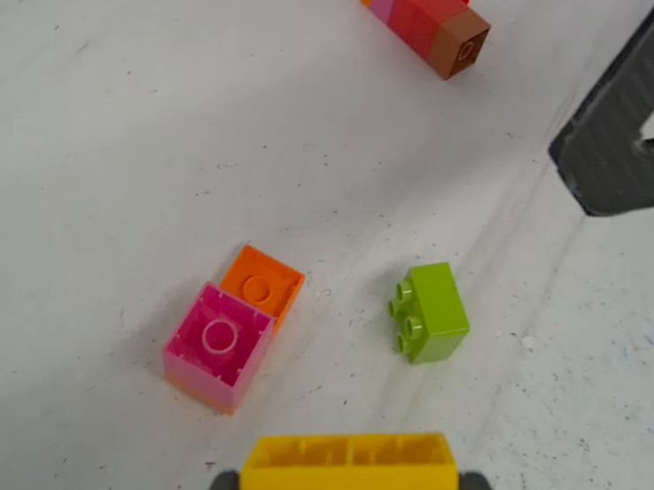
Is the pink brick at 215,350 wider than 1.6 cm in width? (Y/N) Y
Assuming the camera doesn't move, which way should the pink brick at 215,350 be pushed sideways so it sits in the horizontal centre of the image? Right
